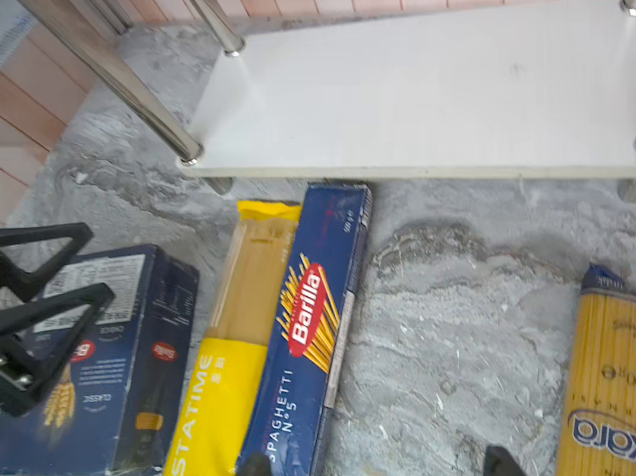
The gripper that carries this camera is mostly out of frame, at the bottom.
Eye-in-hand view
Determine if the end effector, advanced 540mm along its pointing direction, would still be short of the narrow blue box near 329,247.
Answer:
No
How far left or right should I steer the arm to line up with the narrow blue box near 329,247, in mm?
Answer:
left by 36
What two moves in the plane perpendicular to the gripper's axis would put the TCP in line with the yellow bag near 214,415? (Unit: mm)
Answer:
left by 136; down by 203
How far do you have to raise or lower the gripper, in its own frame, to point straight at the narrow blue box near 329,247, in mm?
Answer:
down by 91
